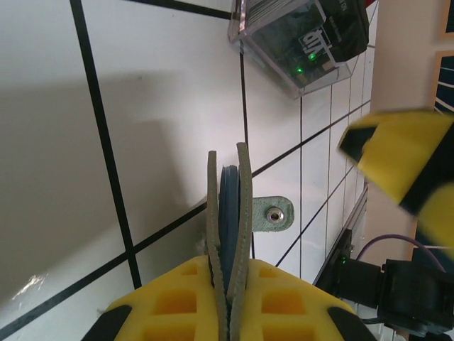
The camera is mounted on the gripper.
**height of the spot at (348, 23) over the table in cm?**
It's 5.2 cm up.

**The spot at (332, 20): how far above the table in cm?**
Its height is 4.6 cm.

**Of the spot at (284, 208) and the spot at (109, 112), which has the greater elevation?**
It's the spot at (284, 208).

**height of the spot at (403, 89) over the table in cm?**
Its height is 5.3 cm.

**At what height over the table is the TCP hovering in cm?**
The tips are 4.9 cm up.

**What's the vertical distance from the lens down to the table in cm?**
The camera is at 9.7 cm.

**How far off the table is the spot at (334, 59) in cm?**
Its height is 3.8 cm.

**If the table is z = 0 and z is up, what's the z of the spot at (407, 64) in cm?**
Its height is 5.4 cm.

